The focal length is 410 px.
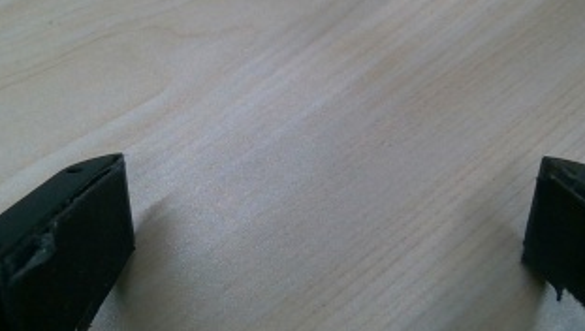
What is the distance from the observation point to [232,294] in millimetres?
99

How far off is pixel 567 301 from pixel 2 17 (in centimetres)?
18.4

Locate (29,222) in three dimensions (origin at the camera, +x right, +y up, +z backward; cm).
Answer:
(-4.1, -0.9, -6.3)

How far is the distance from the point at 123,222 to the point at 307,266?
44 mm

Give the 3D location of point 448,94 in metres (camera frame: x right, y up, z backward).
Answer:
(0.047, 0.021, -0.121)

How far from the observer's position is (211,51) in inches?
4.99

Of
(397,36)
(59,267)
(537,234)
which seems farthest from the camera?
(397,36)

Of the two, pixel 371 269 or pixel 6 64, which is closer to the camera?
pixel 371 269

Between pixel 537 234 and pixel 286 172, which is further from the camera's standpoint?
pixel 286 172

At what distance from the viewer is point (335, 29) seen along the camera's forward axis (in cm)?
13.0

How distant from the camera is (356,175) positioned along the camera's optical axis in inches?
4.36

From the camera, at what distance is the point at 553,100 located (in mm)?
120

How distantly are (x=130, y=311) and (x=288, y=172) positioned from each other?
51mm

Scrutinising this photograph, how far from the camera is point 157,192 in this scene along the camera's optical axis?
0.356ft

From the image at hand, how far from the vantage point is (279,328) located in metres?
0.096

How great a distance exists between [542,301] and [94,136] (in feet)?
0.407

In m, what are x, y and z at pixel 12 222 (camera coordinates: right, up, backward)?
(-0.043, -0.009, -0.062)

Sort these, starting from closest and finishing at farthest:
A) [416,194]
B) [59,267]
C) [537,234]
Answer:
[59,267] → [537,234] → [416,194]

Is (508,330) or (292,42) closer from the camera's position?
(508,330)

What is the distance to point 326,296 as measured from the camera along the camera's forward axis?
99 millimetres

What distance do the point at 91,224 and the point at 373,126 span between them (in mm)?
76

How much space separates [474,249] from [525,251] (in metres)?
0.012

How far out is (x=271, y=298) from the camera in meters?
0.099
